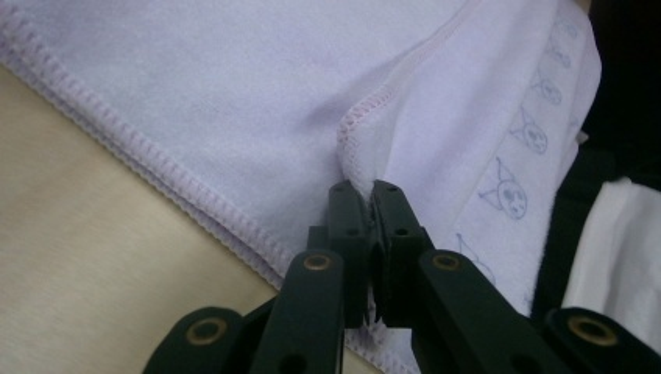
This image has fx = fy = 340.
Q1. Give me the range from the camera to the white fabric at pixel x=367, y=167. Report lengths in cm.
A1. 11

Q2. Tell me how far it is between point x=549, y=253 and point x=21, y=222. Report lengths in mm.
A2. 288

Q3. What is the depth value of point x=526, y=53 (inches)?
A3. 8

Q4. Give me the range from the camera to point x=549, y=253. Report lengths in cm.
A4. 24

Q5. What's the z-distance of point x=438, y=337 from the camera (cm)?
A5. 6

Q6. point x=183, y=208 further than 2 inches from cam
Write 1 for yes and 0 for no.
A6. 1

